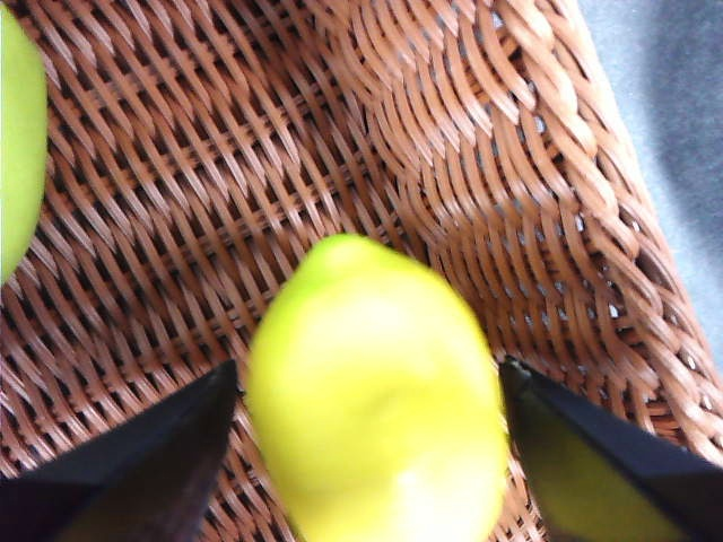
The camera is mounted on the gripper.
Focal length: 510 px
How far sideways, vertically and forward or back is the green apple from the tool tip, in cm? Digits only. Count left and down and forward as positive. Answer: [6.4, -6.0, -2.0]
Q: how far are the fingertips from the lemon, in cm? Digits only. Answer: 3.6
